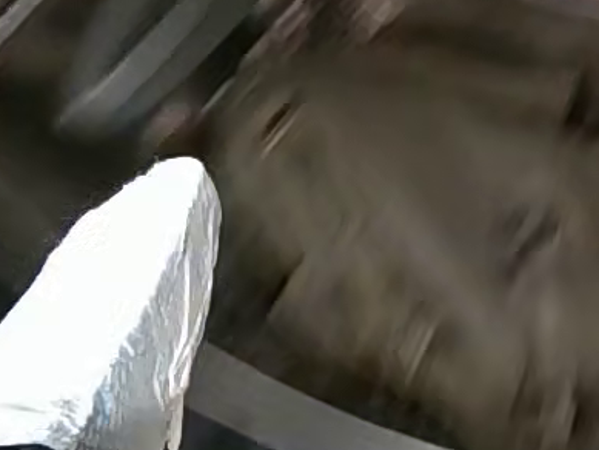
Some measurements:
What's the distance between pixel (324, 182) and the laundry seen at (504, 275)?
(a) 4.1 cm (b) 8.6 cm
(b) 8.6 cm
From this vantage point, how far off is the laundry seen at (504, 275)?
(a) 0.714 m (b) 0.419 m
(b) 0.419 m
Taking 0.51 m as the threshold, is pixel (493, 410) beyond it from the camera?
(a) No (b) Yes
(a) No
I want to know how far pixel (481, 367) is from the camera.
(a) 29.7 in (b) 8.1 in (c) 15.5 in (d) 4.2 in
(c) 15.5 in
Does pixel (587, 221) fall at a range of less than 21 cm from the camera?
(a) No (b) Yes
(a) No
